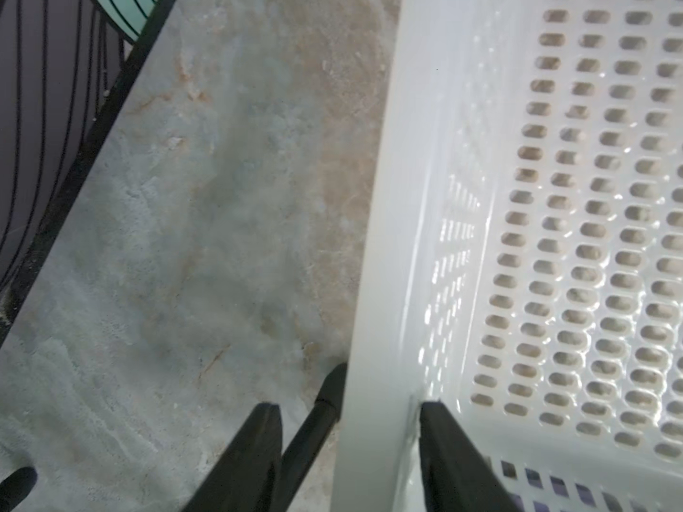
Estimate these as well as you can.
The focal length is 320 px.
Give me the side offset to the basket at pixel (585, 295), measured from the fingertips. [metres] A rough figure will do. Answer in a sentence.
The left/right displacement of the basket at pixel (585, 295) relative to the tool tip is 0.10 metres to the right.
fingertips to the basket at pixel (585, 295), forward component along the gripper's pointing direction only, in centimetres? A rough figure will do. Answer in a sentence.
The axial distance from the jaws to the basket at pixel (585, 295) is 5 centimetres.
